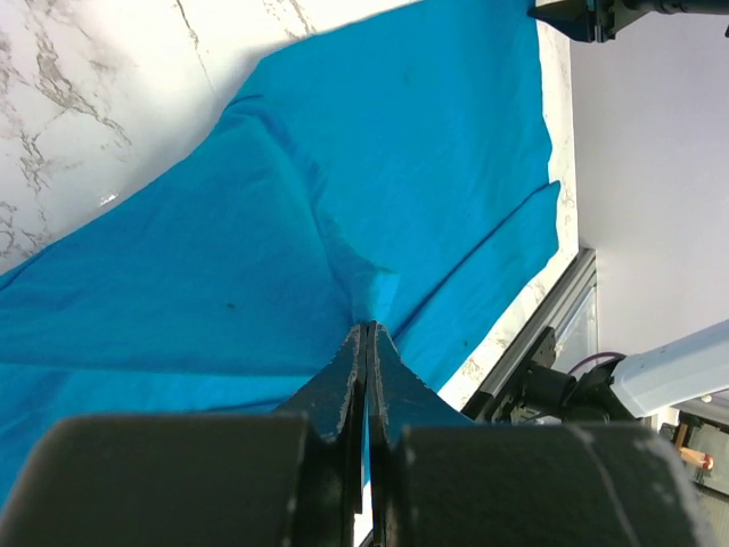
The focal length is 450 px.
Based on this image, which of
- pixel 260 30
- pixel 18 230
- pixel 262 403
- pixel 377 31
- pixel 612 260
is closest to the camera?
pixel 18 230

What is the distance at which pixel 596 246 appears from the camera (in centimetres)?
79.0

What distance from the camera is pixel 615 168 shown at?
0.690 m

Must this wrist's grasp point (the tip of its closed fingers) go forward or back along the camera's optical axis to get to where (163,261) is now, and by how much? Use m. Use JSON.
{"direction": "forward", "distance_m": 0.092}

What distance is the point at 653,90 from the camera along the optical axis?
60.4 centimetres

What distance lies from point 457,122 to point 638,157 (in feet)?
1.322

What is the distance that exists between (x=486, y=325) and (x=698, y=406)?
55.3 cm

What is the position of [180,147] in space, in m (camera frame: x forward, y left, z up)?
(0.241, 0.103, 0.069)

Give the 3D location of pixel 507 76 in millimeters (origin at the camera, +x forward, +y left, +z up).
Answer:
(473, -145, 212)

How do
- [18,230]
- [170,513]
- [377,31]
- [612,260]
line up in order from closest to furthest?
1. [170,513]
2. [18,230]
3. [377,31]
4. [612,260]

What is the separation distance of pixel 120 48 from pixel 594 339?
2.961 ft

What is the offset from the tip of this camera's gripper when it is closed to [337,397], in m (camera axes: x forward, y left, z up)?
(-0.064, 0.005, -0.004)

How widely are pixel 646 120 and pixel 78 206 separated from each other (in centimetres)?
70.2

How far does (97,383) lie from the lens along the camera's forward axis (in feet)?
0.737

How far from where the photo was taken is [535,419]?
2.042 ft

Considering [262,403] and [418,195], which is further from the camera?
[418,195]

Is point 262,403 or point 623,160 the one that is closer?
point 262,403

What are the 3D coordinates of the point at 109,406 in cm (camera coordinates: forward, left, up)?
(23.2, 13.7, -6.8)

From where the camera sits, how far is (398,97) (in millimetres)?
356

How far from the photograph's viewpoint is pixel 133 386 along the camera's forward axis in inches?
9.38

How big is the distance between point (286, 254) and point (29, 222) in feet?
0.455

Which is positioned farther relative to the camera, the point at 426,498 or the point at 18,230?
the point at 18,230

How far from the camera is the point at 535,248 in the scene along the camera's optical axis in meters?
0.583

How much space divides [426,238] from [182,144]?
23.4 cm

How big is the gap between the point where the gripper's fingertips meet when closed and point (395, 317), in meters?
0.251

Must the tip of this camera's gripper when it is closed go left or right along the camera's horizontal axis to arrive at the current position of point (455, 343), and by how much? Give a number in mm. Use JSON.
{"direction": "right", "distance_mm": 91}

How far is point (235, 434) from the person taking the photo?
3.3 centimetres
